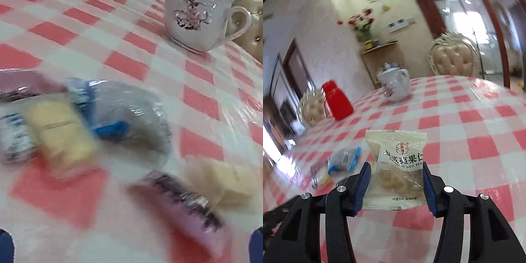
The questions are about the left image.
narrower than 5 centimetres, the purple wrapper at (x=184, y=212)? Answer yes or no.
yes

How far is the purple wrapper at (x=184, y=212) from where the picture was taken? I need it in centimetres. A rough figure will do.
19

